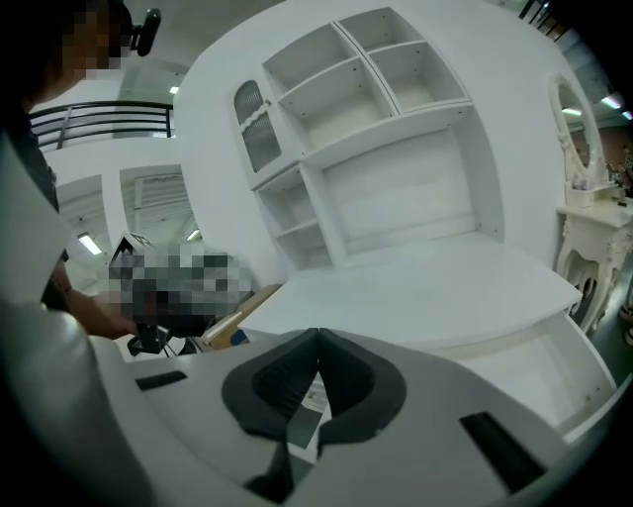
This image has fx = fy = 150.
Judging by eye, pixel <250, 149> is 23.9 in from the camera.
Pixel <387, 323> is at a depth of 11.9 in.
The estimated distance from pixel <273, 184> to pixel <280, 123> is 11.0 in.
